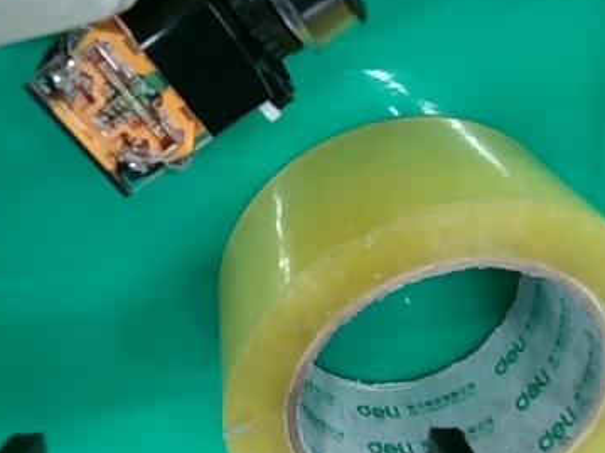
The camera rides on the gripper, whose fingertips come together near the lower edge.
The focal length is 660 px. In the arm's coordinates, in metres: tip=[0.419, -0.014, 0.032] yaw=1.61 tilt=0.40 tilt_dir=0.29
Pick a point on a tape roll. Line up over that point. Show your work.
Tape roll: pixel (398, 202)
Going straight down, the gripper lands at: (240, 444)
Error right in the picture: about 0.037 m
Error up in the picture: about 0.066 m
Picture right, in the arm's axes = (cos(yaw), sin(yaw)) = (cos(1.61), sin(1.61)) = (-0.039, 0.999)
Picture up, in the arm's axes = (-sin(yaw), cos(yaw)) = (-0.999, -0.039)
Move = error right * picture right + error up * picture up = 0.037 * (-0.039, 0.999) + 0.066 * (-0.999, -0.039) = (-0.067, 0.034) m
Target = tip + move = (0.419, -0.014) + (-0.067, 0.034) = (0.352, 0.020) m
Distance to move = sqrt((-0.067)^2 + 0.034^2) = 0.075 m
Already lined up (within 0.02 m)? 0.075 >= 0.02, so no
